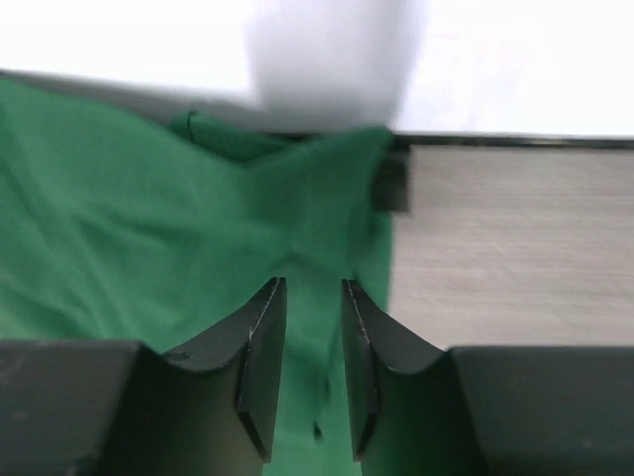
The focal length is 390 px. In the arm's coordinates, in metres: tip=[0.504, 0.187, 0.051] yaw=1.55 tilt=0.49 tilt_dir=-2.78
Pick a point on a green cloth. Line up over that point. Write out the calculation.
Green cloth: at (144, 228)
Where the gripper would land: (318, 268)
Offset right in the picture ≈ -0.077 m
Offset up in the picture ≈ 0.012 m
Picture right, in the arm's axes = (cos(yaw), sin(yaw)) = (cos(1.55), sin(1.55)) = (0.021, 1.000)
Picture up, in the arm's axes = (-sin(yaw), cos(yaw)) = (-1.000, 0.021)
Move = offset right × picture right + offset up × picture up = -0.077 × (0.021, 1.000) + 0.012 × (-1.000, 0.021) = (-0.014, -0.077) m
Goal = tip + move = (0.504, 0.187) + (-0.014, -0.077) = (0.490, 0.110) m
Distance to move = √((-0.014)² + (-0.077)²) = 0.078 m
Lined up already (within 0.02 m)? 0.078 ≥ 0.02, so no
